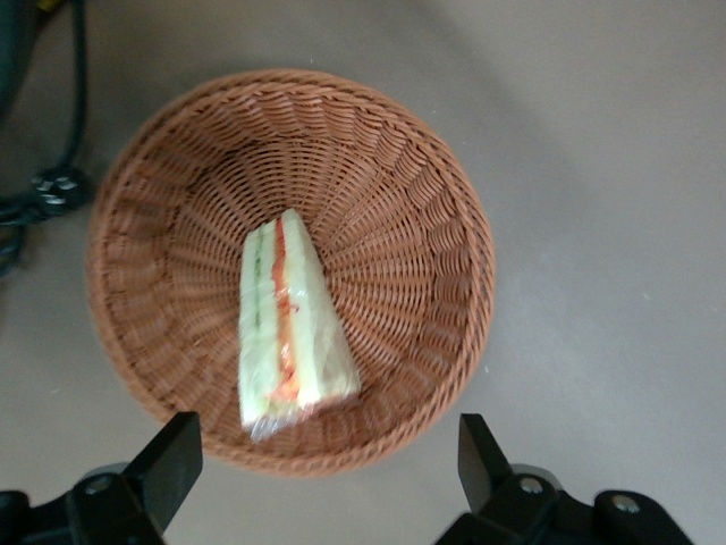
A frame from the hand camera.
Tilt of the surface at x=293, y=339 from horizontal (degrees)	45 degrees
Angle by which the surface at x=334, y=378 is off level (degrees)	83 degrees
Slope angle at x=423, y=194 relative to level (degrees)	61 degrees
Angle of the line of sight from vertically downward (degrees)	9 degrees
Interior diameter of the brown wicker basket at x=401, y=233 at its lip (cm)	27 cm
